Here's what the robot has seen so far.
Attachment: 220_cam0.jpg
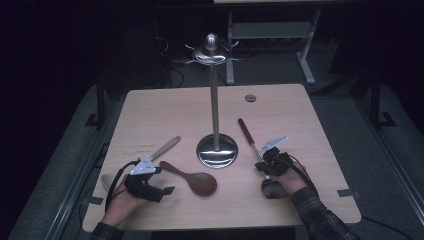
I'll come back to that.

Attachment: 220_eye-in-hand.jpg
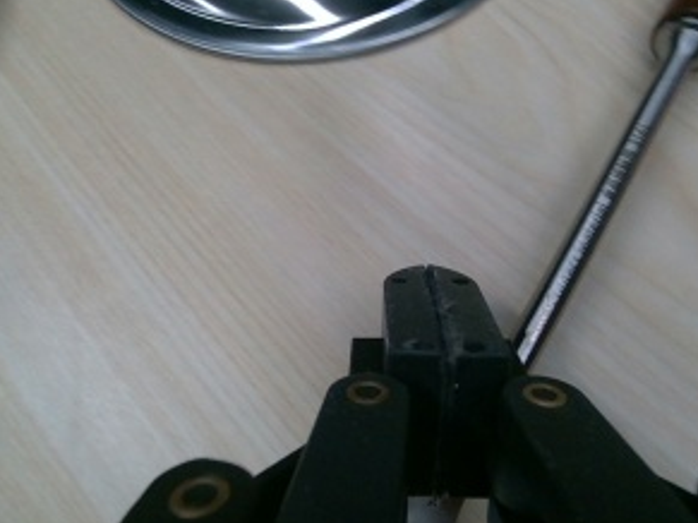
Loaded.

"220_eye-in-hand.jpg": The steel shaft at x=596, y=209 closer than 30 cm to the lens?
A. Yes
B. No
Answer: A.
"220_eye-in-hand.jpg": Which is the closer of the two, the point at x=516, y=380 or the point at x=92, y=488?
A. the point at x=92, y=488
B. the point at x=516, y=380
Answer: B.
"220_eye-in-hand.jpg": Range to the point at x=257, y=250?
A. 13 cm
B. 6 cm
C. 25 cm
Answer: A.
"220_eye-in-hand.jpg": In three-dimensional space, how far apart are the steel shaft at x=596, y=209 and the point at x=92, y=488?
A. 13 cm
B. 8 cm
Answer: A.
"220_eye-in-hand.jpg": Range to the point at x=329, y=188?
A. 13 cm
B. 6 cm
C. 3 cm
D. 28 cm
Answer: A.
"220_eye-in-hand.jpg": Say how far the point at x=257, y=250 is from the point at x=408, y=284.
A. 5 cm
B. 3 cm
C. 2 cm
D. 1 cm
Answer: A.
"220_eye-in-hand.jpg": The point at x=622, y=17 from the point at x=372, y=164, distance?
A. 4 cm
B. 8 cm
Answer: B.
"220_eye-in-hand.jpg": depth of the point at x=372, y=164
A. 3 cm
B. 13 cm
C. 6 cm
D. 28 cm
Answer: B.
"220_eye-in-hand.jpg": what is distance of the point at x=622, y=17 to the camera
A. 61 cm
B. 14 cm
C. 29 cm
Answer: B.
